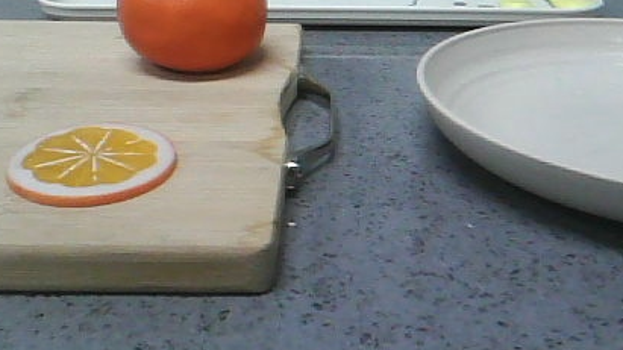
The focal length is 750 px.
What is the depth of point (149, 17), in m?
0.332
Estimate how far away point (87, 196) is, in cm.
23.9
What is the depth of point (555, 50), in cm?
39.6
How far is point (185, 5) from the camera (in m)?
0.328
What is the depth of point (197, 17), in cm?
33.0
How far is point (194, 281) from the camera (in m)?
0.222
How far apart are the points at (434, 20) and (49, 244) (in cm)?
31.4
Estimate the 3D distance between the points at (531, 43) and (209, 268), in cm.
24.3
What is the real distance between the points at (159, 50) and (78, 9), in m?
0.170
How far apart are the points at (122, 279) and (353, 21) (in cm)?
29.6
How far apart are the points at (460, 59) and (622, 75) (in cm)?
8.9
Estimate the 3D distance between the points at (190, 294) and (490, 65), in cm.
21.9
